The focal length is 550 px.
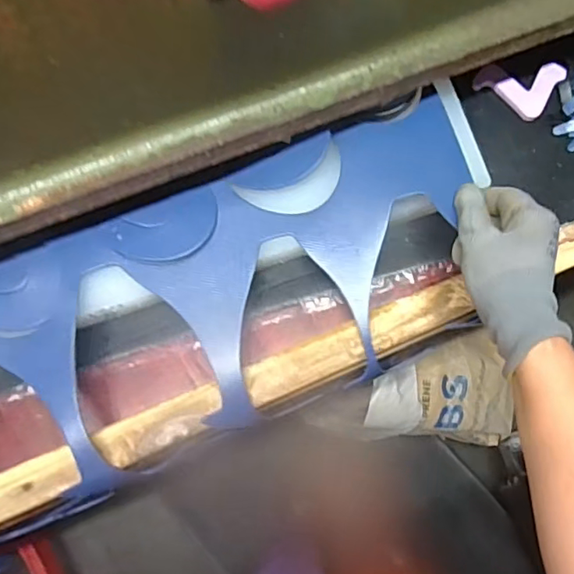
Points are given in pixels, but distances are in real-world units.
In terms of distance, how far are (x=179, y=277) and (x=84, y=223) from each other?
0.078m

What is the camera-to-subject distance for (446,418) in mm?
967

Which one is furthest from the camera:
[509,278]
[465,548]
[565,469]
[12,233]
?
[465,548]

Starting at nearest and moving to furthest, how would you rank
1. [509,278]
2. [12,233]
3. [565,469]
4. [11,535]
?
[565,469] < [509,278] < [12,233] < [11,535]

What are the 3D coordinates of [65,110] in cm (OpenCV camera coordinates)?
(-11.9, -9.7, 34.6)

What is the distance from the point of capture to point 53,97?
13.14 inches

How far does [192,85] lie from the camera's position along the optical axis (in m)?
0.361

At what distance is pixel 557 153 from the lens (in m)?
0.469

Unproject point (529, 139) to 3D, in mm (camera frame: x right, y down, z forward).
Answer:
(219, -131, 473)

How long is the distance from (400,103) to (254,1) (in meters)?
0.209

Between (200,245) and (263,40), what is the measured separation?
155 millimetres

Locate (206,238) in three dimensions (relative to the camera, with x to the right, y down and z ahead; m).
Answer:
(-0.057, -0.035, 0.439)

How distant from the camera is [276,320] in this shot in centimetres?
45.9

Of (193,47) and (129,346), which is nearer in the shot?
(193,47)

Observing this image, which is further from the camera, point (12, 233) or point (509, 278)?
point (12, 233)

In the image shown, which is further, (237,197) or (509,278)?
(237,197)

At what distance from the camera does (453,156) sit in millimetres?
424

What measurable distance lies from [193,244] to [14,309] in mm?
133

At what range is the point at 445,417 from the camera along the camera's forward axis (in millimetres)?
967

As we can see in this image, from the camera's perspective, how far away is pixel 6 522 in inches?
16.55

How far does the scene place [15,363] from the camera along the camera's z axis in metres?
0.434

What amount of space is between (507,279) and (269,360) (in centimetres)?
19.0

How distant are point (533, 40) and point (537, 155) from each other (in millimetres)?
101
